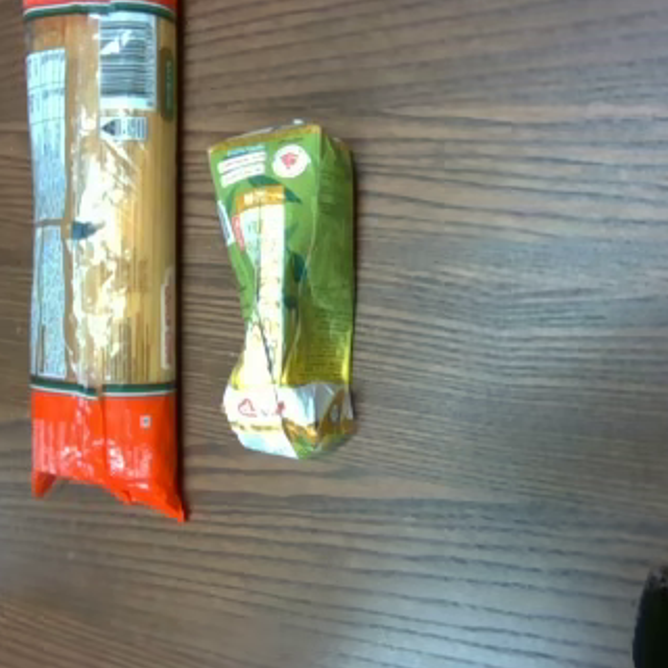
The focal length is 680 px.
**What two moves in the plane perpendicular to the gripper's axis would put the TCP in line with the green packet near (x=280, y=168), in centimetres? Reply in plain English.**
The alignment correction needed for the green packet near (x=280, y=168) in the end effector's frame is 1.1 cm to the left and 2.7 cm up.

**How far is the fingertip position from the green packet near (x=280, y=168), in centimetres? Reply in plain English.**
Distance from the claw tips to the green packet near (x=280, y=168) is estimated at 21.1 cm.

